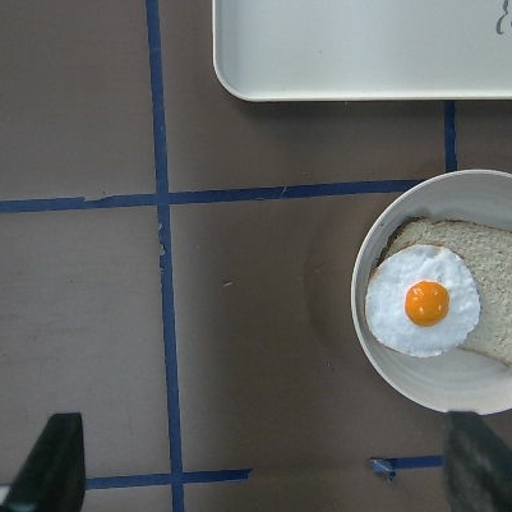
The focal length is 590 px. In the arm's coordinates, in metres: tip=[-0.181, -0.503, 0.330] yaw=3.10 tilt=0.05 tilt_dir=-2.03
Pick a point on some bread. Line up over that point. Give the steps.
Bread: pixel (511, 264)
Spot straight below the gripper: (219, 260)
Gap right in the image ≈ 0.236 m
Gap up in the image ≈ -0.004 m
Image right, in the arm's axes = (cos(yaw), sin(yaw)) = (cos(3.10), sin(3.10)) = (-0.999, 0.042)
Image up, in the arm's axes = (-sin(yaw), cos(yaw)) = (-0.042, -0.999)
Move = gap right × image right + gap up × image up = 0.236 × (-0.999, 0.042) + (-0.004) × (-0.042, -0.999) = (-0.236, 0.014) m
New position = tip + move = (-0.181, -0.503) + (-0.236, 0.014) = (-0.417, -0.489) m
Length of the move = √((-0.236)² + 0.014²) = 0.236 m
Lined up before the move (within 0.02 m)? 0.236 ≥ 0.02, so no
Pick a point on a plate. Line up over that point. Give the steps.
Plate: pixel (460, 379)
Spot straight below the gripper: (219, 260)
Gap right in the image ≈ 0.201 m
Gap up in the image ≈ -0.102 m
Image right, in the arm's axes = (cos(yaw), sin(yaw)) = (cos(3.10), sin(3.10)) = (-0.999, 0.042)
Image up, in the arm's axes = (-sin(yaw), cos(yaw)) = (-0.042, -0.999)
Move = gap right × image right + gap up × image up = 0.201 × (-0.999, 0.042) + (-0.102) × (-0.042, -0.999) = (-0.197, 0.110) m
New position = tip + move = (-0.181, -0.503) + (-0.197, 0.110) = (-0.378, -0.393) m
Length of the move = √((-0.197)² + 0.110²) = 0.226 m
Lined up before the move (within 0.02 m)? 0.226 ≥ 0.02, so no
